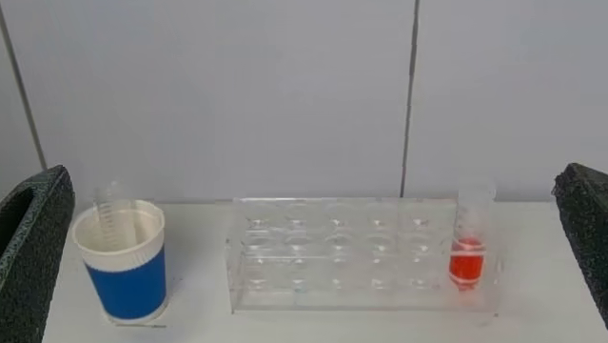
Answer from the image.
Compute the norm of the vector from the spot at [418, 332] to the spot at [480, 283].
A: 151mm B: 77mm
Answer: B
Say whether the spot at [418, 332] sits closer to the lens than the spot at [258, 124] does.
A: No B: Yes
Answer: B
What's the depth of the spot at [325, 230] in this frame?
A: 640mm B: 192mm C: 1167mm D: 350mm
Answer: A
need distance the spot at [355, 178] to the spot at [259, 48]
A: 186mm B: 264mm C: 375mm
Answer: A
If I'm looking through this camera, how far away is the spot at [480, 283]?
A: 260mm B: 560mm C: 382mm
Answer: B
